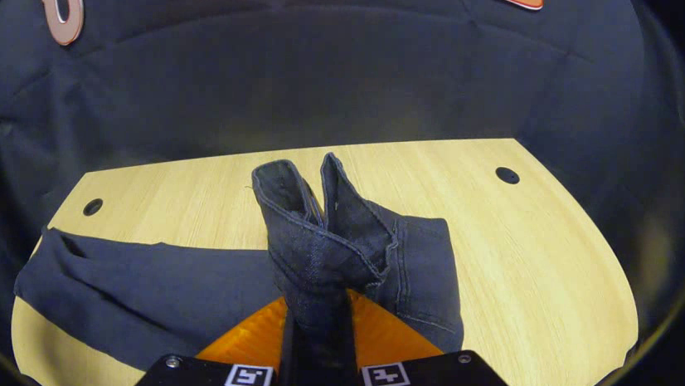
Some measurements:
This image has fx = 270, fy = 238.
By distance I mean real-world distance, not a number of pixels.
The direct distance between the point at <532, 226> and the point at <172, 141> works out to 68 centimetres.
The point at <532, 226> appears at a camera distance of 34 centimetres.
Between the point at <518, 240> and the point at <366, 148>, the distance is 33 centimetres.
